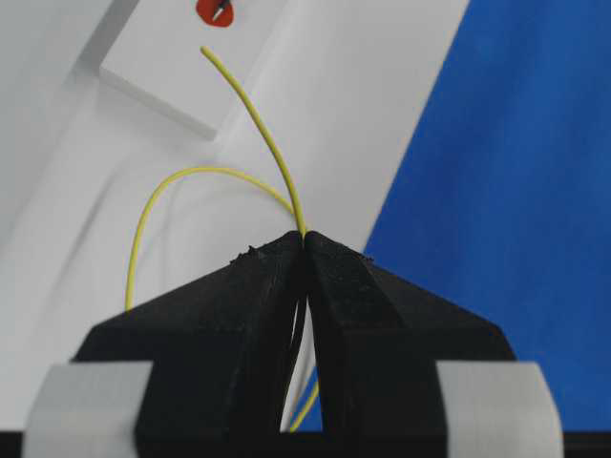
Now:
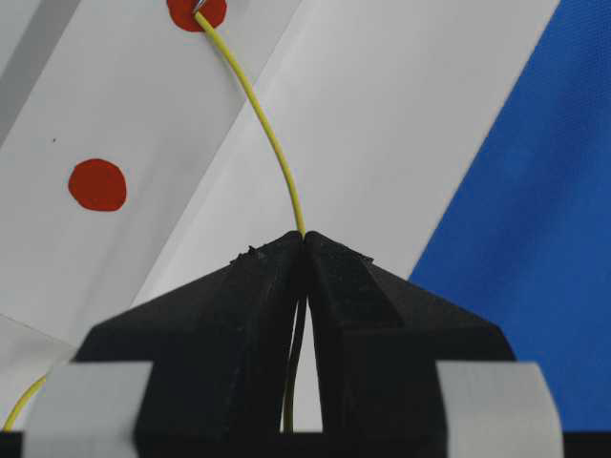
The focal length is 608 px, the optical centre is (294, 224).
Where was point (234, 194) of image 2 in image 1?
[294, 47]
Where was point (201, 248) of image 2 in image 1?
[274, 84]
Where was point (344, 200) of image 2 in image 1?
[369, 57]
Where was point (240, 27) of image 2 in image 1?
out of view
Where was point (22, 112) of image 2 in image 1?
out of view
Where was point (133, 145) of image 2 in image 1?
out of view
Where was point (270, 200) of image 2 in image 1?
[319, 54]
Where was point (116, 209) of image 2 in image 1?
[227, 27]
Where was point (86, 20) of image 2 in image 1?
out of view
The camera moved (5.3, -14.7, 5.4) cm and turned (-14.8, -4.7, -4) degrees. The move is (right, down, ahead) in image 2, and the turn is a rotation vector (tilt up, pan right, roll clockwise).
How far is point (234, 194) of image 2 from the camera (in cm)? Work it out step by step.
Match in image 1: (294, 47)
Lens distortion: small
With the camera's turn undone = (294, 47) rotated by (14.8, 4.7, 4) degrees = (367, -141)
Shift in y = -141 − 194 = -335 px
Pixels from centre = -141 − 224 = -365 px
Depth = (focal length × move down − pixels from centre × move ahead) / shift = (608 × (-14.7) − (-365) × 5.4) / (-335) = (-8937.6 − (-1971)) / (-335) = -6966.6 / (-335) = 20.8 cm
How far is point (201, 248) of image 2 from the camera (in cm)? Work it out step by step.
Match in image 1: (274, 84)
Lens distortion: small
With the camera's turn undone = (274, 84) rotated by (14.8, 4.7, 4) degrees = (341, -96)
Shift in y = -96 − 248 = -344 px
Pixels from centre = -96 − 224 = -320 px
Depth = (focal length × move down − pixels from centre × move ahead) / shift = (608 × (-14.7) − (-320) × 5.4) / (-344) = (-8937.6 − (-1728)) / (-344) = -7209.6 / (-344) = 21.0 cm
